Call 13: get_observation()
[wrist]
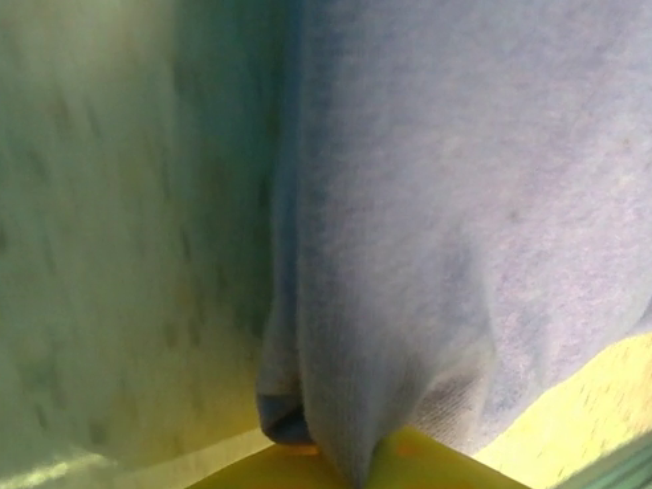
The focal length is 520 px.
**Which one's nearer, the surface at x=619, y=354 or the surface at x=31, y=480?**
surface at x=31, y=480

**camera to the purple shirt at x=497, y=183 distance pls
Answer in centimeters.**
9.1

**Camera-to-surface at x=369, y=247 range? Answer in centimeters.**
7.5

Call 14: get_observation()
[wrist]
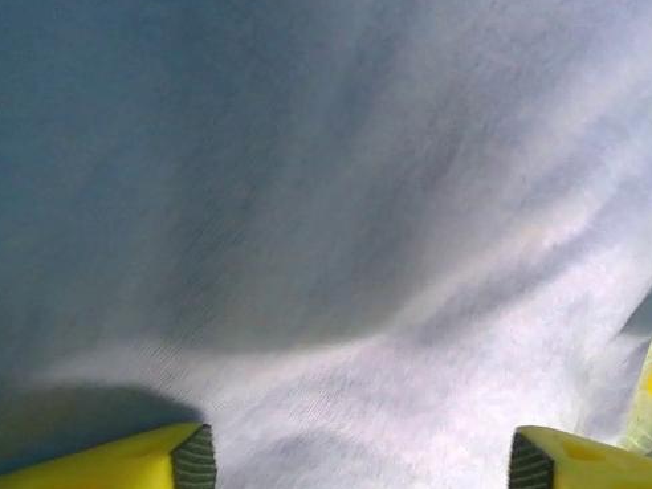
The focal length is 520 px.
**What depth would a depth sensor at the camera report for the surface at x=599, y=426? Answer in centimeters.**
23.4

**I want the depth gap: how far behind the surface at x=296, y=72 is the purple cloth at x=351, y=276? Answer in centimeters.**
2.3

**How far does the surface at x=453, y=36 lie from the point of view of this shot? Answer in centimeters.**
10.4

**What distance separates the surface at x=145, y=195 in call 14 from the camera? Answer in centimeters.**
7.9

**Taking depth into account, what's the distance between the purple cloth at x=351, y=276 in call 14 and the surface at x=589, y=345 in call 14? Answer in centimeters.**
13.4

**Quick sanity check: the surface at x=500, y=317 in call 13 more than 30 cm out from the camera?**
No

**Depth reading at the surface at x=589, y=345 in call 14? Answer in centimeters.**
19.5

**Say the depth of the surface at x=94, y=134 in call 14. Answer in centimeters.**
7.2

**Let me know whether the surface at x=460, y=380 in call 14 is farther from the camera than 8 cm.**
Yes

